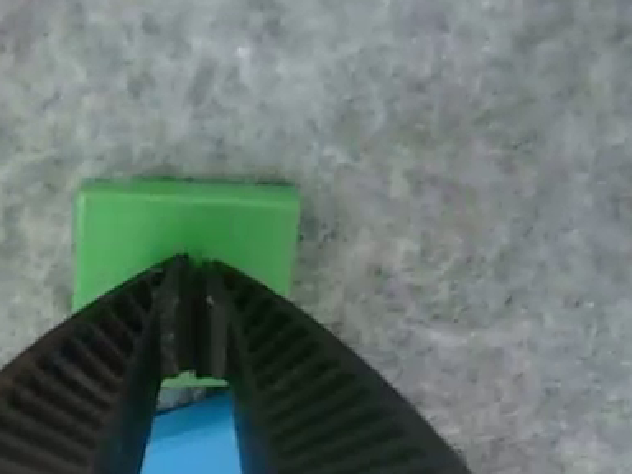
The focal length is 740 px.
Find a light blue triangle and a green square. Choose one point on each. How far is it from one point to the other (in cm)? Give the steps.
Light blue triangle: pixel (190, 468), depth ≈ 13.2 cm
Green square: pixel (135, 224), depth ≈ 12.0 cm
Difference in the image plane ≈ 4.5 cm
Depth difference = 13.2 - 12.0 = 1.2 cm
Straight-line distance = sqrt(difference in the image plane^2 + depth difference^2) = sqrt(4.5^2 + 1.2^2) = 4.7 cm
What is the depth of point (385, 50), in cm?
12.0
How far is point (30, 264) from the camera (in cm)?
12.5
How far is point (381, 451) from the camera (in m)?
0.09
